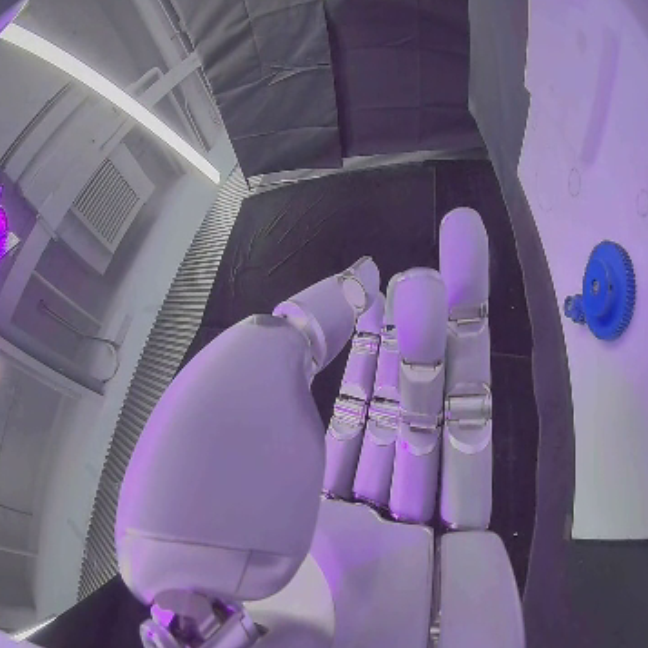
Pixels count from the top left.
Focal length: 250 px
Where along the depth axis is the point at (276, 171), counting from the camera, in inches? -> 50.1
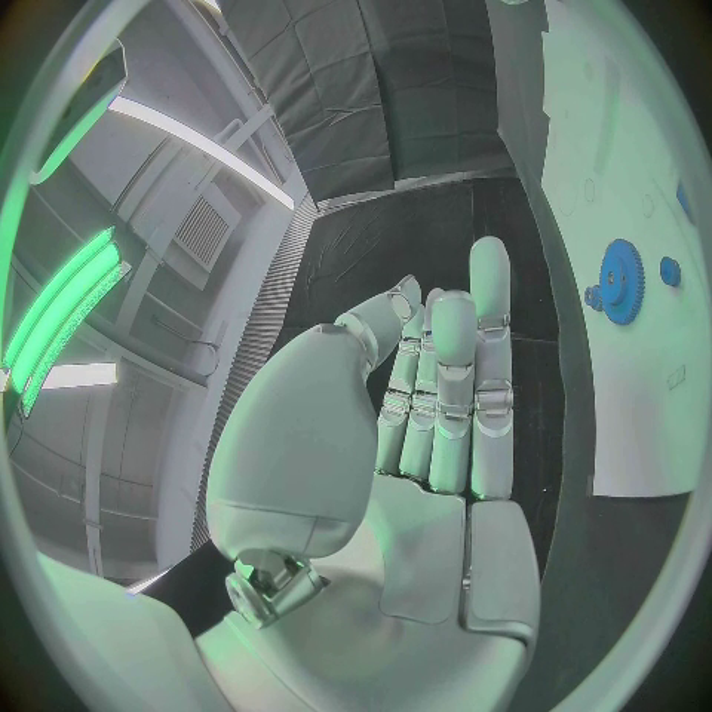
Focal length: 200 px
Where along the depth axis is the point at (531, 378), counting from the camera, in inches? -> 20.8
